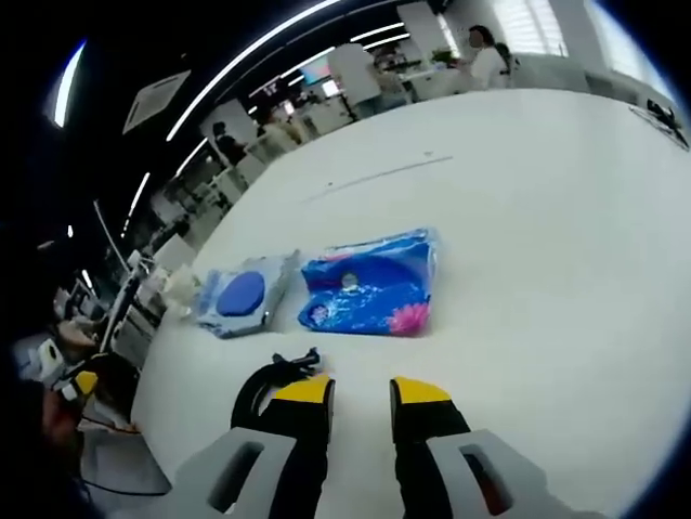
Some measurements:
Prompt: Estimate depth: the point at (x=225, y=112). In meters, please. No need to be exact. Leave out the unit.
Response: 3.51

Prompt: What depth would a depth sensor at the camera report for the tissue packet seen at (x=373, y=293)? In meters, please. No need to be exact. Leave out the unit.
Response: 0.21

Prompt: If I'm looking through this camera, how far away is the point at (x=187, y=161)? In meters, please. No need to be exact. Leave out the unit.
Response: 3.84

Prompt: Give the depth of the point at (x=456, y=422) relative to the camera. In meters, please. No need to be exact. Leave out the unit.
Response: 0.06

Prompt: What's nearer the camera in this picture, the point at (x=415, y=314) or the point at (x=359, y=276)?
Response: point at (x=415, y=314)

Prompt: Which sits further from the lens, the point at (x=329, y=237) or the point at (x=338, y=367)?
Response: point at (x=329, y=237)

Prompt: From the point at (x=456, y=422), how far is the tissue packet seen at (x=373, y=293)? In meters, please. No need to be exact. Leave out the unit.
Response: 0.15

